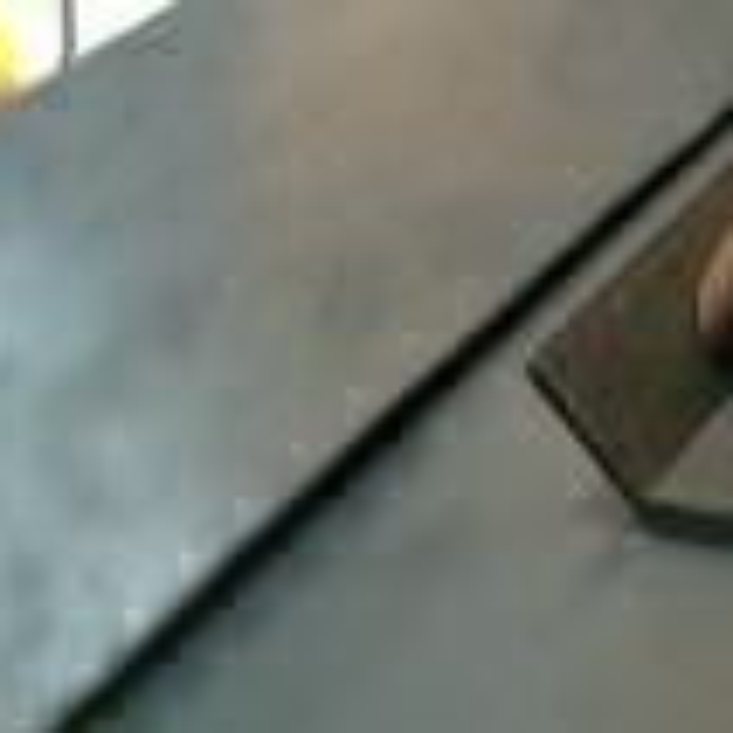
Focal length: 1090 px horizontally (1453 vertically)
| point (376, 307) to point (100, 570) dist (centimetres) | 12.3 |
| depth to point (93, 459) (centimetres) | 38.4 |
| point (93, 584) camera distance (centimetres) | 36.2 |
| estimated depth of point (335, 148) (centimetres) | 45.9 |
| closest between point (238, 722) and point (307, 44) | point (238, 722) |
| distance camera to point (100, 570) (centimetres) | 36.4 |
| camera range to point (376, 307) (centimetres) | 41.8 |
